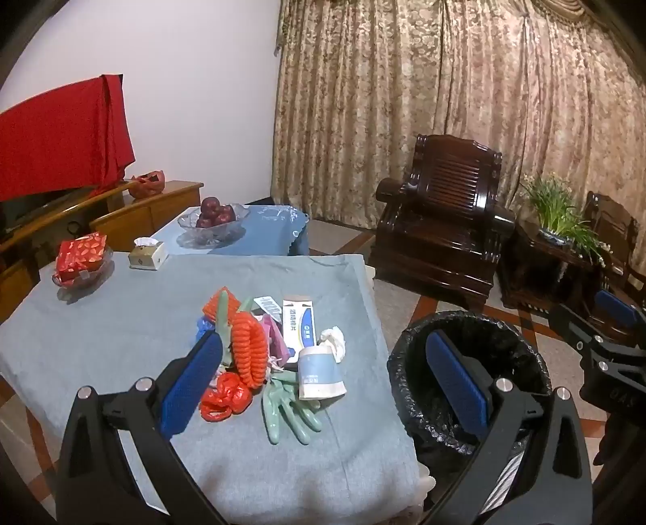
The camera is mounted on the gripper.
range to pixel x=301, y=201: 257.3 cm
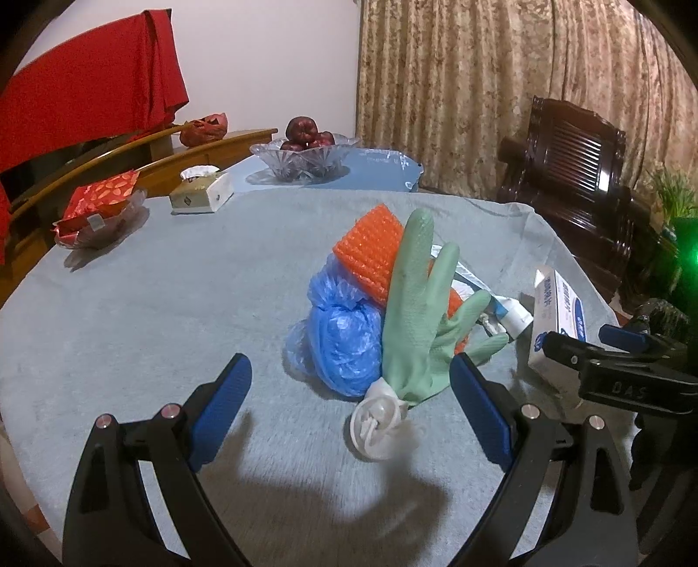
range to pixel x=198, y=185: 41.9 cm
